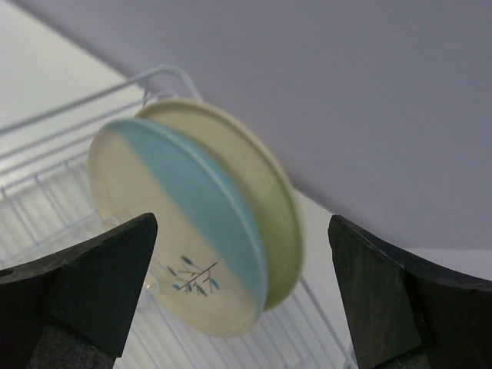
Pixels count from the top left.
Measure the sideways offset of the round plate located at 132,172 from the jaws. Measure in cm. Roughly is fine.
left by 9 centimeters
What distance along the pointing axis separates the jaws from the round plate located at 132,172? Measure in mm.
75 millimeters
